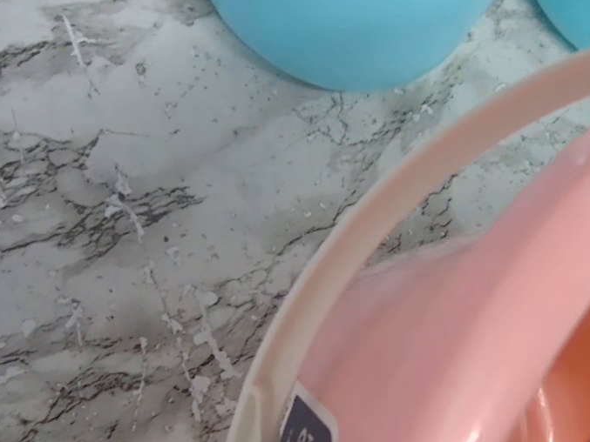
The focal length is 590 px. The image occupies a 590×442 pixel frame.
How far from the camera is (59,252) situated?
0.279 meters

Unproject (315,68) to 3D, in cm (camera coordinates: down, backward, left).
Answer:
(-7.3, -32.5, -1.2)

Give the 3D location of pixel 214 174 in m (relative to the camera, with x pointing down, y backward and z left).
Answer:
(-0.020, -0.313, 0.040)

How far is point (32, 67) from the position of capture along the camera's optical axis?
1.027 feet

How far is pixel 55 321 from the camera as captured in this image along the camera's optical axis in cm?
26.6

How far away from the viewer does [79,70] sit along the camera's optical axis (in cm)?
31.9

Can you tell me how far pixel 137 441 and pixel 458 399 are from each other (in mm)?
221

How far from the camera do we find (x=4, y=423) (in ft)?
0.802

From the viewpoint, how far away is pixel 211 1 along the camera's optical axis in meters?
0.335

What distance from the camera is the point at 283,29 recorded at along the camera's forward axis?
0.305m

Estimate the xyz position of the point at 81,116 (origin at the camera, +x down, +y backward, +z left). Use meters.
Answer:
(-0.046, -0.308, 0.103)

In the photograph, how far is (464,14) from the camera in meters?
0.295

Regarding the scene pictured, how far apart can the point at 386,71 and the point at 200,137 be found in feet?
0.345

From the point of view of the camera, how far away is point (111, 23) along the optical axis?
33.4 centimetres
